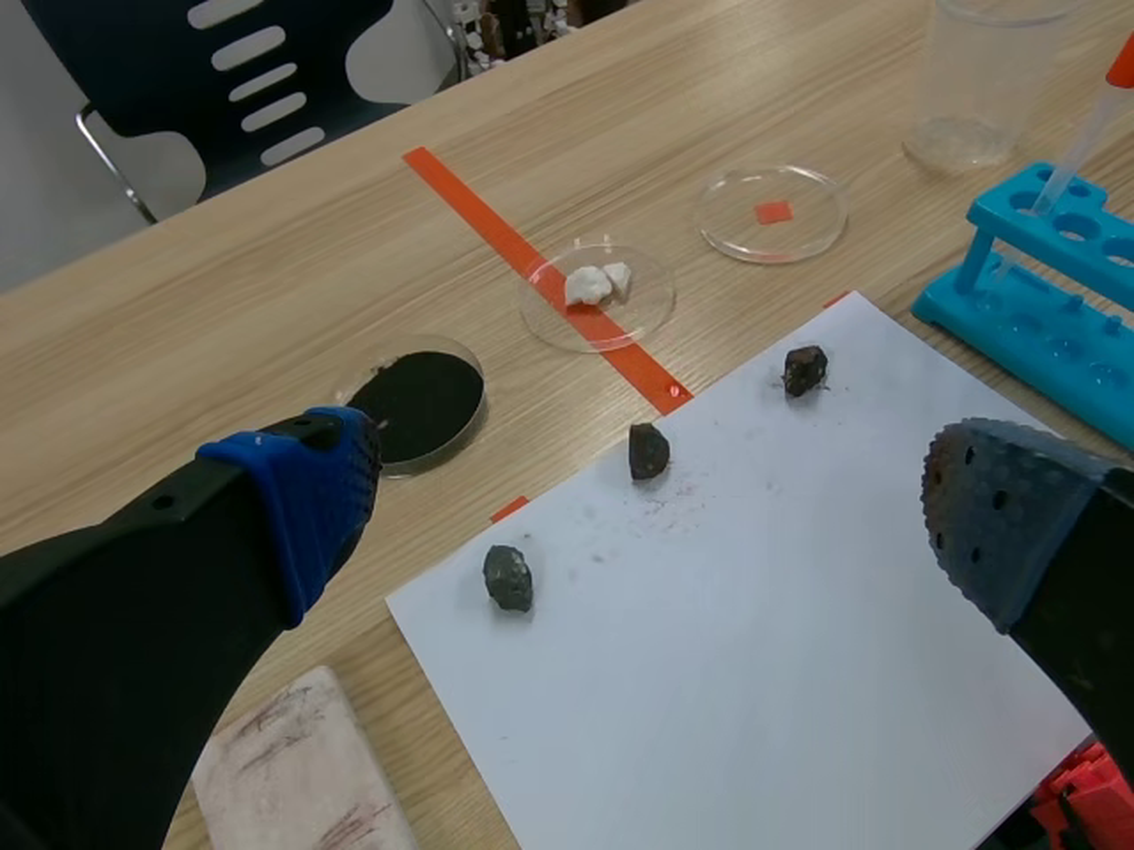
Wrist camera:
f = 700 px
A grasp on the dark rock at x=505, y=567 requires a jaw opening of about 0.019 m.
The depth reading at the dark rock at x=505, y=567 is 0.297 m.
